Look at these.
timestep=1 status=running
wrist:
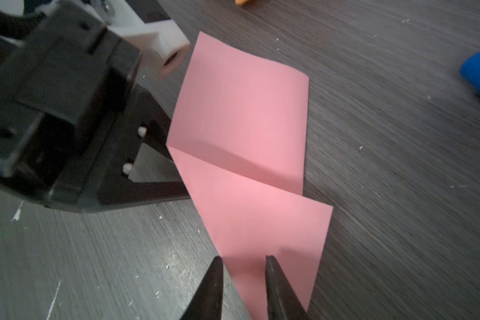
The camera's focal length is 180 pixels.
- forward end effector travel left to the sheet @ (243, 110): 0.097 m
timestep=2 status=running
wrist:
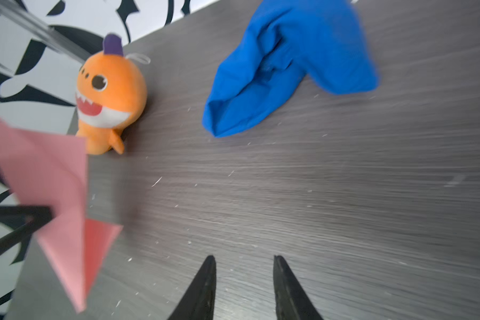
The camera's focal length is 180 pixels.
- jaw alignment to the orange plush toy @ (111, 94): 0.206 m left and 0.050 m up
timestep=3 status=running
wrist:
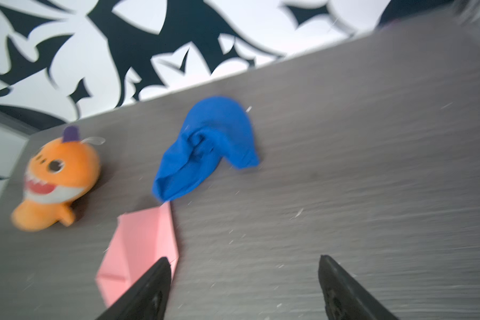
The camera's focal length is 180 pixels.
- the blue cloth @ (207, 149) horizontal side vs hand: left
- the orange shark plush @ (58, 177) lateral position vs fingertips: 0.335 m left
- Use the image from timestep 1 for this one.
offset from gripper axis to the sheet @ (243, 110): 0.000 m right and 0.055 m up
